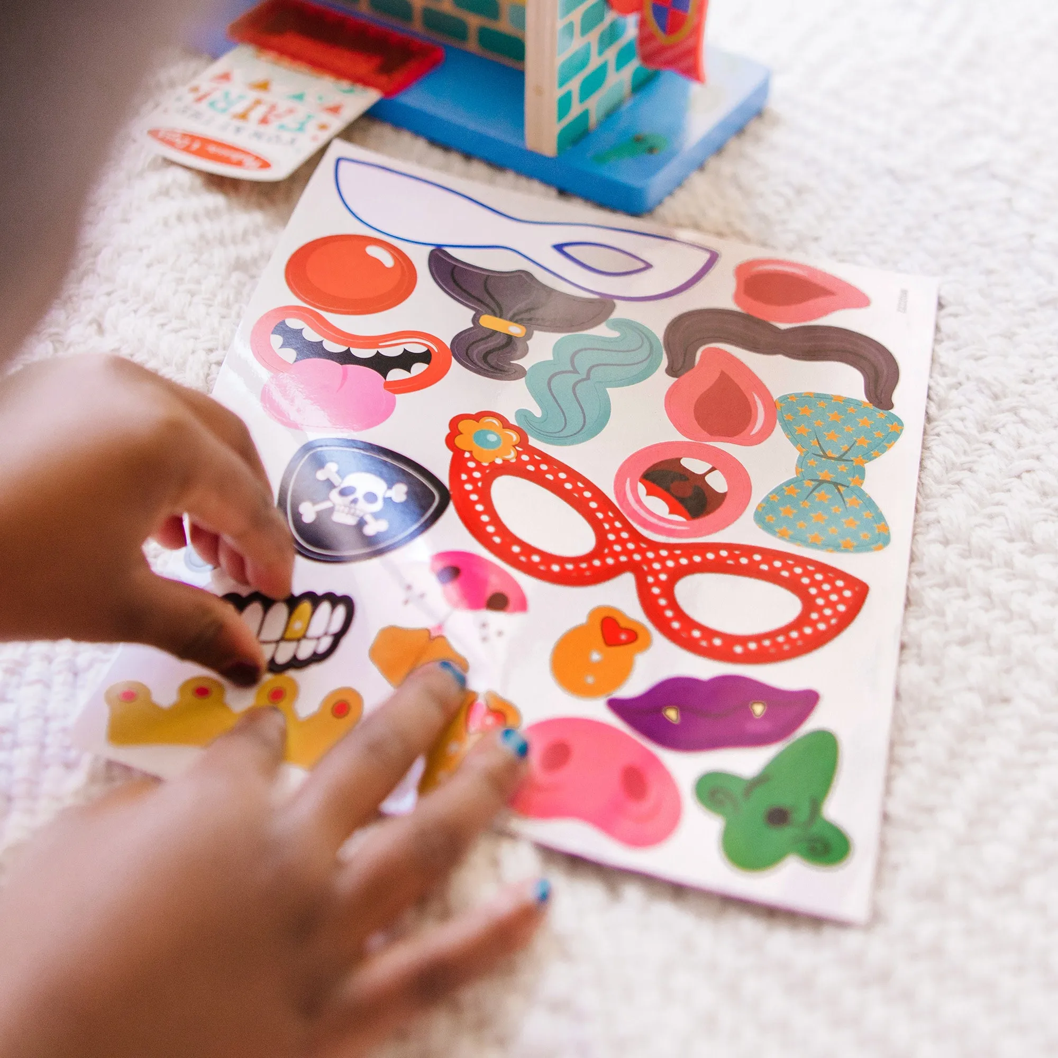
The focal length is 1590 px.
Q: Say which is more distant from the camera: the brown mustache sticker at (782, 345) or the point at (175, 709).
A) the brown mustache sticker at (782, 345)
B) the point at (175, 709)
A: A
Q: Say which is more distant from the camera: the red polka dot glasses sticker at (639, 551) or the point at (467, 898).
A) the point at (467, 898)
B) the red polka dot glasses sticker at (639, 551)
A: B
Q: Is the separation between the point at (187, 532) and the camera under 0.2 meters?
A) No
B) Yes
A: A
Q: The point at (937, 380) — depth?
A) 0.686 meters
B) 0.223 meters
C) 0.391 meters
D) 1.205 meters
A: C
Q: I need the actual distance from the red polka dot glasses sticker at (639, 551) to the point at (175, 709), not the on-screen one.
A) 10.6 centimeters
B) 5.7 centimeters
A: A
